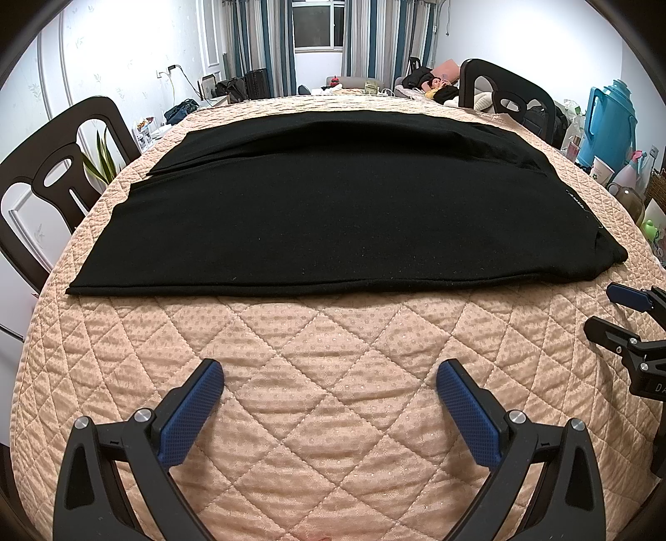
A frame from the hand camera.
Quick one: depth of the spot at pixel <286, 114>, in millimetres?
about 335 mm
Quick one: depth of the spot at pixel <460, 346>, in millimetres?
about 116 mm
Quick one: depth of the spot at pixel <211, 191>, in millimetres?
about 194 mm
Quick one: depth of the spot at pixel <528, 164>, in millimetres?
about 252 mm
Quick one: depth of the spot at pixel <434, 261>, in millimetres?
about 146 mm
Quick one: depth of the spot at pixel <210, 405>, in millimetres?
about 91 mm
